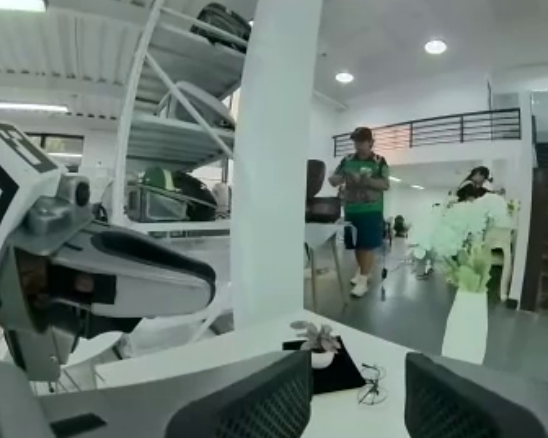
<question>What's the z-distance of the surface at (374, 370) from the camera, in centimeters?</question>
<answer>42.3 centimeters</answer>
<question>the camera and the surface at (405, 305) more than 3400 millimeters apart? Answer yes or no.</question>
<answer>No</answer>
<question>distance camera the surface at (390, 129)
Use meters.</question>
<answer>6.163 meters</answer>
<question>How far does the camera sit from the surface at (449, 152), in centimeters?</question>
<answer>482.0 centimeters</answer>
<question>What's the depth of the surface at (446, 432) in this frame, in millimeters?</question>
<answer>49 millimeters</answer>
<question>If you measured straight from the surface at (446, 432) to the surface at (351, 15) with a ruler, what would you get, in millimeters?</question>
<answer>6440 millimeters</answer>
